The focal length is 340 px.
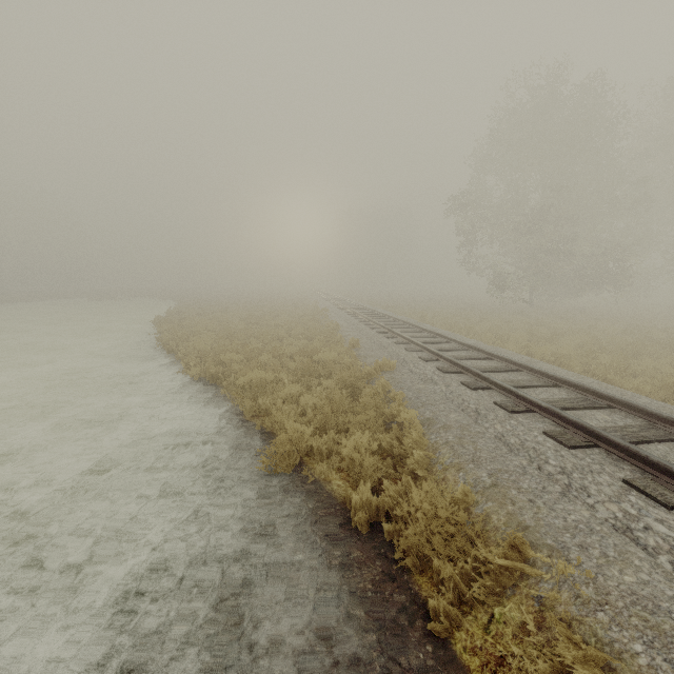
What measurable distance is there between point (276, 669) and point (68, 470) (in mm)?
4971

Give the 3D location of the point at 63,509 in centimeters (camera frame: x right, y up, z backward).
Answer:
(-379, -239, -467)

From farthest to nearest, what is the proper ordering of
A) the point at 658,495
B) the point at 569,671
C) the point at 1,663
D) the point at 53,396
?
the point at 53,396, the point at 658,495, the point at 1,663, the point at 569,671

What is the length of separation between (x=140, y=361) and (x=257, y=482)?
374 inches

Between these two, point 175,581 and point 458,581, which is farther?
point 175,581

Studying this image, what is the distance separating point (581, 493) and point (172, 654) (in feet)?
14.2

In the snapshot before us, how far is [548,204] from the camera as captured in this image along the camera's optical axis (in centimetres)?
2584

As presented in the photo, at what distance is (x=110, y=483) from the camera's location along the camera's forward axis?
5.20 meters

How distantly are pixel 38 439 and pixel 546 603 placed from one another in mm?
8624

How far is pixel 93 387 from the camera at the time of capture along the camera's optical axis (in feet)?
32.1

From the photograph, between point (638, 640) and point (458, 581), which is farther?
point (458, 581)

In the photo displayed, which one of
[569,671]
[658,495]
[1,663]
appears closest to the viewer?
[569,671]

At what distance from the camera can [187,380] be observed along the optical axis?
32.4 feet

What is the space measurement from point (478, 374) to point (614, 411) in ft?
7.75

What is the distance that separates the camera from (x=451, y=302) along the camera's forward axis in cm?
3481

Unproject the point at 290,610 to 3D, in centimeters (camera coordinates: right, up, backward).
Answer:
(-43, -253, -312)

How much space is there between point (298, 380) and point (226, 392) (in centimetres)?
188

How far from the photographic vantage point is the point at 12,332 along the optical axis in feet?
67.7

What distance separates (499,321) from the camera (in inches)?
756

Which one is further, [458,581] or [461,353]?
[461,353]

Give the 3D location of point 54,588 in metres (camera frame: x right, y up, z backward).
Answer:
(-2.92, -2.59, -3.47)

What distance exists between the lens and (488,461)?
14.8ft
